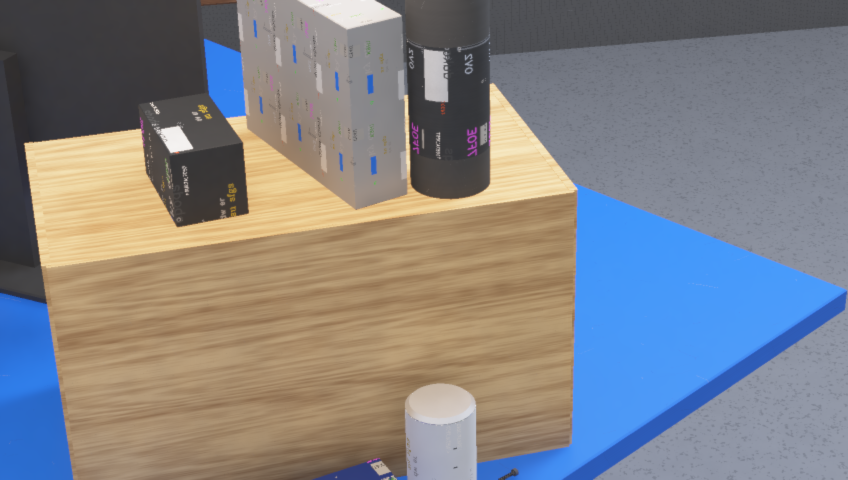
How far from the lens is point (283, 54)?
1.578 metres

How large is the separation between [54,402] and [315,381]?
36.2cm

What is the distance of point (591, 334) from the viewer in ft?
6.185

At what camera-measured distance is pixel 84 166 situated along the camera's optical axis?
5.358 feet

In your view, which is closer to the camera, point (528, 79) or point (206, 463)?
point (206, 463)

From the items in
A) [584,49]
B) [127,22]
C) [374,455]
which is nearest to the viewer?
[374,455]

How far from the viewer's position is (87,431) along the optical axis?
5.049 feet

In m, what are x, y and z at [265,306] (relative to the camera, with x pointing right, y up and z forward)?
(-0.145, -0.061, 1.528)

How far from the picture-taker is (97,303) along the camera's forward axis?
4.862 ft

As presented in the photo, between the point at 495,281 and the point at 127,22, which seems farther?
the point at 127,22

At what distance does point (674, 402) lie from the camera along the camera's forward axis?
1.762 meters

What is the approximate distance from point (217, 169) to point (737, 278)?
74.9 cm

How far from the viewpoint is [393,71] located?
1.497 metres

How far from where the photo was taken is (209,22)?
14.905 feet

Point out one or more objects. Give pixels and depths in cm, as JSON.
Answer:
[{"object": "box", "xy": [194, 159], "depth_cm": 149.0}]

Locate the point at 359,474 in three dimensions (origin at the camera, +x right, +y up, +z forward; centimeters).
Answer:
(-6.1, -22.2, 158.1)

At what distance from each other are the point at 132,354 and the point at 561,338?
0.415 metres

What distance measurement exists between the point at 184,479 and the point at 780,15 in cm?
356.0
